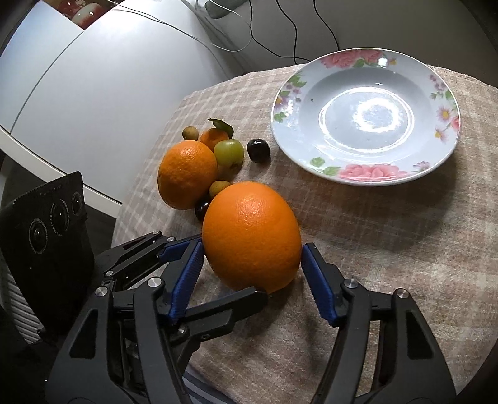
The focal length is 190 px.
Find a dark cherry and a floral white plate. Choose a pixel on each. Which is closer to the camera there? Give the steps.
Dark cherry: pixel (258, 149), depth: about 18.3 cm
Floral white plate: pixel (370, 117), depth: about 13.9 cm
Compare the depths: 13.9 < 18.3
Closer to the camera: floral white plate
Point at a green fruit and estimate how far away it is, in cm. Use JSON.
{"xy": [229, 152], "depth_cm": 19.8}
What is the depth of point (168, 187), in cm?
17.1
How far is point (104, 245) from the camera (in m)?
0.381
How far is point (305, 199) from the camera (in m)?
0.153
